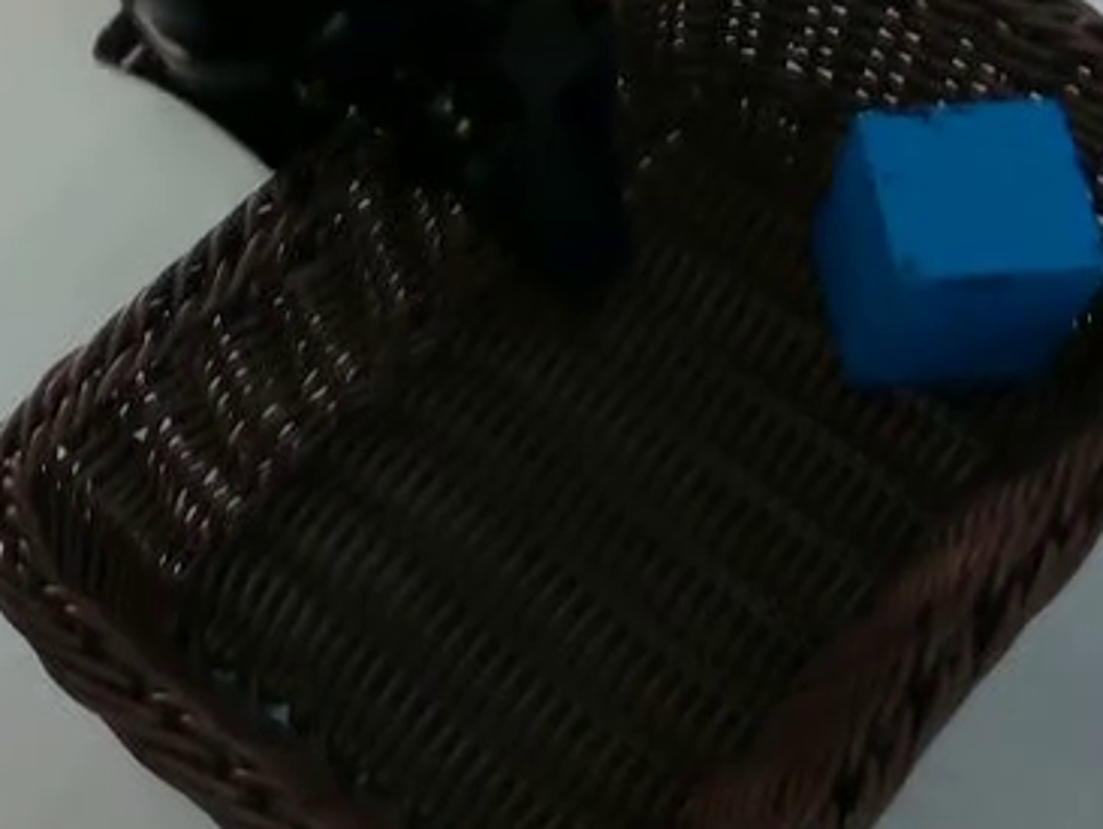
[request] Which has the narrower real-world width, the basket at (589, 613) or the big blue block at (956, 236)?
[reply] big blue block
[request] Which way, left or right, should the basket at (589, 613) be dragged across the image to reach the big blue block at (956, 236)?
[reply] right
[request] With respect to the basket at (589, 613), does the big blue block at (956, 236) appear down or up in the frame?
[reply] up
